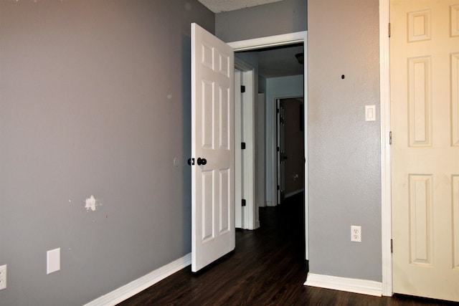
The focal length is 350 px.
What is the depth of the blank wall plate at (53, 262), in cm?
182.5
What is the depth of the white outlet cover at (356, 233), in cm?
245.3
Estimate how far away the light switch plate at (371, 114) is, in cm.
242.6
